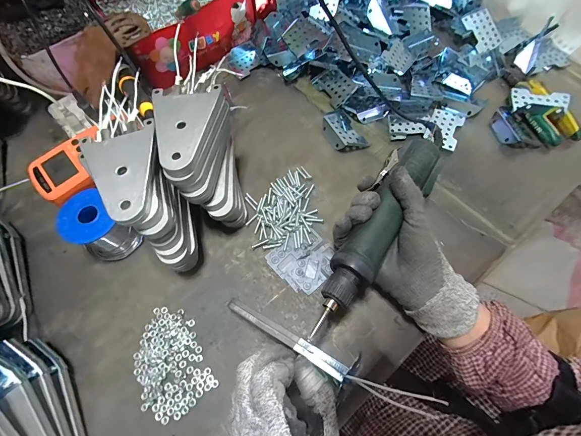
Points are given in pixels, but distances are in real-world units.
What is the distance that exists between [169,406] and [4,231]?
0.276 m

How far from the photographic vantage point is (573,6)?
48.2cm

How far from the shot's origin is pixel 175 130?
0.269 m

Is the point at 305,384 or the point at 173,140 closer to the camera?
the point at 305,384

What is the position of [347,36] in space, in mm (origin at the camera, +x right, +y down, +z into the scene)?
(90, -286, 459)

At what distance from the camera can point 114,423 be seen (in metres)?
0.274

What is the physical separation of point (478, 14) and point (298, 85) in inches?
12.43

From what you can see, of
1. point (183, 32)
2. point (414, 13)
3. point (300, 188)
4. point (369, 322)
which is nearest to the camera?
point (369, 322)

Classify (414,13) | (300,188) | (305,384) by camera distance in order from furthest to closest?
(414,13)
(300,188)
(305,384)

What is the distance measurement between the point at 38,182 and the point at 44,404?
0.730ft

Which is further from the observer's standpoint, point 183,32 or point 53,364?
point 183,32

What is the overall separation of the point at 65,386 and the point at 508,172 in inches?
21.94

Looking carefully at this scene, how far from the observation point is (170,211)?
10.60 inches

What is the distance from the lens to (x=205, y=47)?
0.456m

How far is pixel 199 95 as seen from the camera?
28.8 centimetres

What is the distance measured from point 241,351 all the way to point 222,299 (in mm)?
59

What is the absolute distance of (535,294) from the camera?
3.348 ft

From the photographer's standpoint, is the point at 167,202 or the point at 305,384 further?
the point at 167,202

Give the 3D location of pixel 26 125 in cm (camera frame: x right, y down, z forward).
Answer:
(-39.7, -13.9, 43.8)

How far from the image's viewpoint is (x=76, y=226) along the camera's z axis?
299mm

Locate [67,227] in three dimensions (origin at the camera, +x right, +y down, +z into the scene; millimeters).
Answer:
(-229, 10, 297)

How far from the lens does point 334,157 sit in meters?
0.402

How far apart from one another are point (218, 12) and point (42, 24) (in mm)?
260
